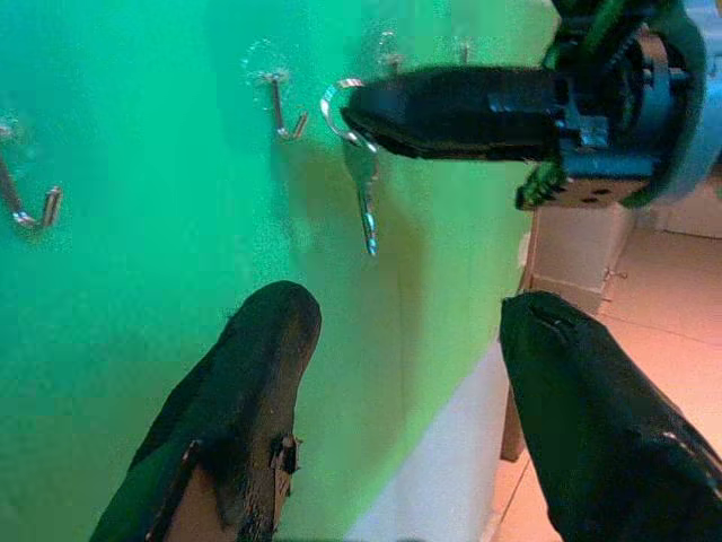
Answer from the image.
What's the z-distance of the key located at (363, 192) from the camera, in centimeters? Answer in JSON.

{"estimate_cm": 22.7}

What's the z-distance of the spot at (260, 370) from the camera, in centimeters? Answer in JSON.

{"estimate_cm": 7.0}

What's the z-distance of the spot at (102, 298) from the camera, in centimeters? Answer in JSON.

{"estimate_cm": 13.9}

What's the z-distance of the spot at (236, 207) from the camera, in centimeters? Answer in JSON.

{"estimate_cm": 17.5}

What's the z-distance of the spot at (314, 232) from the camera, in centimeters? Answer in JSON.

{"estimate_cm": 21.7}

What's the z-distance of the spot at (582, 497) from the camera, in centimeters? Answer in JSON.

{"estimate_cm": 6.7}

